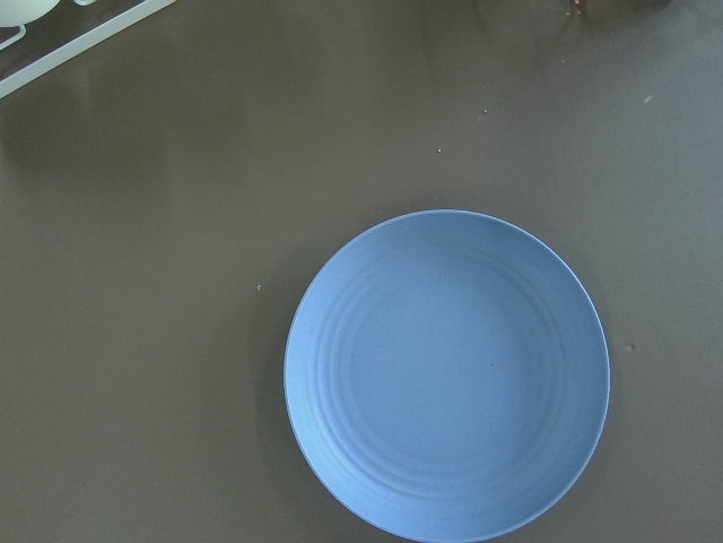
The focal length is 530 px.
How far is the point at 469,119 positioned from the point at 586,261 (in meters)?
0.142

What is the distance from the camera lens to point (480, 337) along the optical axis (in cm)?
38.6

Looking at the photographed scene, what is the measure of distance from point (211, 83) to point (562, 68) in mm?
273

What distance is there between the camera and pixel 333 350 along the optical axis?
0.376 metres

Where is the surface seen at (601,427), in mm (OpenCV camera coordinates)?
(169, 108, 371)

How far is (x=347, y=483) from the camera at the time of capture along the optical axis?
1.174ft

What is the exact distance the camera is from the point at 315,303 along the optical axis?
36.6cm

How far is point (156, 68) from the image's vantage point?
396 millimetres

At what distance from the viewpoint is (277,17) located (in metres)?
0.406

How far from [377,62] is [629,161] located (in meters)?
0.211

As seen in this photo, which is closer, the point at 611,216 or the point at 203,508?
the point at 203,508

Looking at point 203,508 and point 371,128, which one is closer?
point 203,508

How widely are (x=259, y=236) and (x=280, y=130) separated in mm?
83

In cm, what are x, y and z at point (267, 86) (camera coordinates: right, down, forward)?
(-7.2, -14.3, 40.0)

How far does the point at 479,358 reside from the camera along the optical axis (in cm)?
38.4

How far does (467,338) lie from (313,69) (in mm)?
235

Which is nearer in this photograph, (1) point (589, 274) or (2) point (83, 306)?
(2) point (83, 306)

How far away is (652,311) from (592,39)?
0.221 m

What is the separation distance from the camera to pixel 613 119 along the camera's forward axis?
41.4 centimetres

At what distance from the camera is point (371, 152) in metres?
0.400

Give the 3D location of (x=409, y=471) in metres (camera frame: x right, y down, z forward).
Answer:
(0.033, 0.138, 0.369)
